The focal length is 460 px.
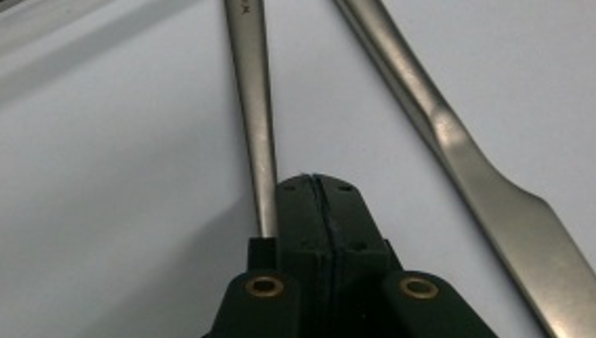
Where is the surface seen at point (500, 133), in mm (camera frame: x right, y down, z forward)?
(60, -10, 138)

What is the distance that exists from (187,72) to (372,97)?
0.06 meters

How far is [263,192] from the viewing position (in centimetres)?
11.6

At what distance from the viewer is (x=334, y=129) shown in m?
0.13

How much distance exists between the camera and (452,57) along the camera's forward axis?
0.486ft

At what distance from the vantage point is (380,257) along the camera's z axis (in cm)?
7.9

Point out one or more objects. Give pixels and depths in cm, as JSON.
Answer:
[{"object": "knife", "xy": [498, 194], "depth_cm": 12.7}]

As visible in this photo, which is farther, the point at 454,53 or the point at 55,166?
the point at 454,53

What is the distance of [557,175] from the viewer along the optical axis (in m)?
0.13

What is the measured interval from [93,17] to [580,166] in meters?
0.15

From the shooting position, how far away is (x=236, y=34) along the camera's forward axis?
0.462 feet

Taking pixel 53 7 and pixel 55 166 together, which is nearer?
pixel 55 166

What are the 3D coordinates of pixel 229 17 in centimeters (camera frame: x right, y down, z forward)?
(-2.2, -4.7, 14.4)

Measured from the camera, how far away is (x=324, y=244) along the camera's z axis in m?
0.08

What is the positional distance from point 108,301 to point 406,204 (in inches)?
3.14

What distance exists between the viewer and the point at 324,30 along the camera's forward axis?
0.15 meters

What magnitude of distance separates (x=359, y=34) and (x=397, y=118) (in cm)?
3.0

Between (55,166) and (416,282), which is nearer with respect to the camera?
(416,282)
